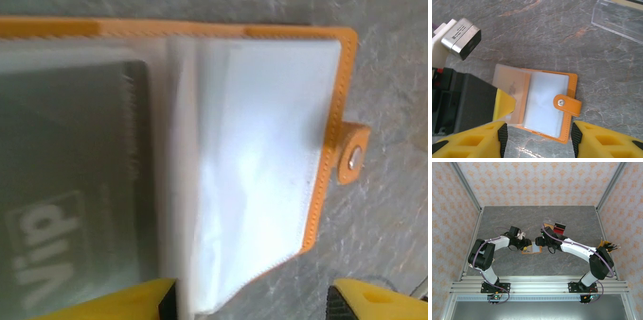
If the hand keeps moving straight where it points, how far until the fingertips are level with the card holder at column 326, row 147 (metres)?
0.070 m
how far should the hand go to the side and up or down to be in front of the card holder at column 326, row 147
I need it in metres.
right by 0.029 m / up by 0.009 m
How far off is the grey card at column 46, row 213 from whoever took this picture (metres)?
0.081 m
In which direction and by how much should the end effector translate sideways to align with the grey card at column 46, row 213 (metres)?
left by 0.045 m
